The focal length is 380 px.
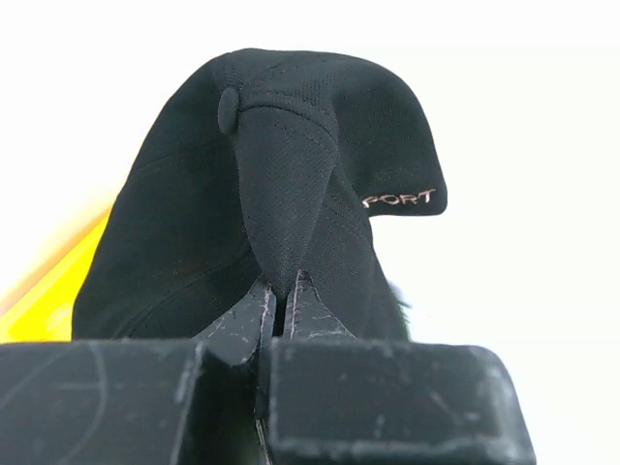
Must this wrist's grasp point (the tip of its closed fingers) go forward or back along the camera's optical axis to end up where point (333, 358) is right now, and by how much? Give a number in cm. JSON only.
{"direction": "back", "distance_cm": 11.6}

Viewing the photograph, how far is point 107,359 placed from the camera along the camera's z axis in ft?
0.109

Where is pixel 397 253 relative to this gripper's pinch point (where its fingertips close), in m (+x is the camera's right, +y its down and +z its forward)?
(0.140, 0.008, 0.391)

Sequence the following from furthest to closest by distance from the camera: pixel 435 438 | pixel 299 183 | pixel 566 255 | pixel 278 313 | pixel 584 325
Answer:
pixel 584 325
pixel 566 255
pixel 299 183
pixel 278 313
pixel 435 438

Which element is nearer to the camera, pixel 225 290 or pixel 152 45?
pixel 225 290

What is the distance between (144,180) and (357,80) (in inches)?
3.94

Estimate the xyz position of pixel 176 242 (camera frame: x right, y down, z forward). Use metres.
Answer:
(-0.054, 0.003, 0.162)

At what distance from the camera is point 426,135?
183 millimetres

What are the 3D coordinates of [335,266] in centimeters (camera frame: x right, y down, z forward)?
(1.3, 1.2, 15.3)

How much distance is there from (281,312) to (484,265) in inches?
17.21

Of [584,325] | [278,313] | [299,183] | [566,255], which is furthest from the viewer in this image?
[584,325]

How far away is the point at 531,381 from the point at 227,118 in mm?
688

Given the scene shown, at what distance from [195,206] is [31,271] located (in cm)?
32.1

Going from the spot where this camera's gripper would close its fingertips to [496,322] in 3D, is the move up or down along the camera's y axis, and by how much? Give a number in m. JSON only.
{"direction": "down", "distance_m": 0.107}

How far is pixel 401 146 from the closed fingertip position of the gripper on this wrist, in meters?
0.089

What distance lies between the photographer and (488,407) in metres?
0.031

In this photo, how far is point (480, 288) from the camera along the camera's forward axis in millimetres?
504

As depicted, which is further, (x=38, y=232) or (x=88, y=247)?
(x=88, y=247)

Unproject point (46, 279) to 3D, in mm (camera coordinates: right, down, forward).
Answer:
(-267, 45, 392)

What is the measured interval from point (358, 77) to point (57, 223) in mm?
340

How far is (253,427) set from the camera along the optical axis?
0.065 meters

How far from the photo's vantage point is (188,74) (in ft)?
1.298

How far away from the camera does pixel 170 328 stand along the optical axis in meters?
0.144

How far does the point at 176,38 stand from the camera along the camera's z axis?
1.097ft

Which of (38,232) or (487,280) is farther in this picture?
(487,280)

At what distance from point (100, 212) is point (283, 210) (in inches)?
14.90

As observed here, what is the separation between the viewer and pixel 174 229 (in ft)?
0.537
